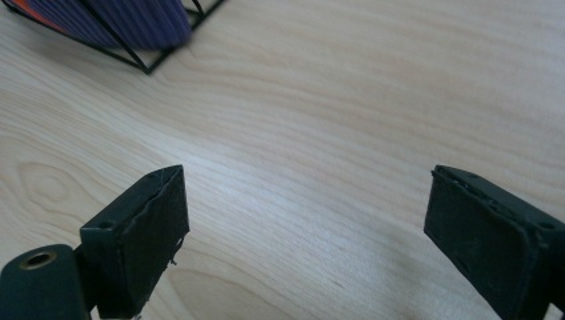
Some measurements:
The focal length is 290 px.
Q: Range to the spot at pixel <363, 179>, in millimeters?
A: 141 millimeters.
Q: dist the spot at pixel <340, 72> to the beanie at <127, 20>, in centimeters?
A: Estimated: 14.0 centimeters.
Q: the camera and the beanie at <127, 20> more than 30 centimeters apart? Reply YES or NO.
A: NO
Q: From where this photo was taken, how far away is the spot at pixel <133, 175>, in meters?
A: Somewhere near 0.159 meters.
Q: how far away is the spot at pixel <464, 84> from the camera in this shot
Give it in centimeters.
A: The spot at pixel <464, 84> sits about 15.9 centimeters away.
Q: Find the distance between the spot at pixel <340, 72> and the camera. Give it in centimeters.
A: 17.4 centimeters or so.
